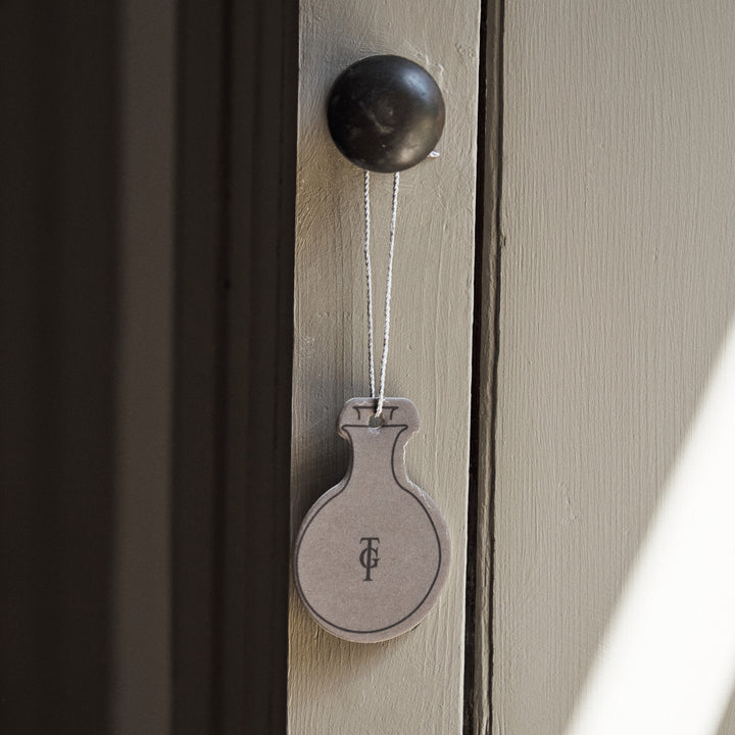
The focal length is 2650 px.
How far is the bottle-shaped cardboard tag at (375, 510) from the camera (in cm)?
92.2
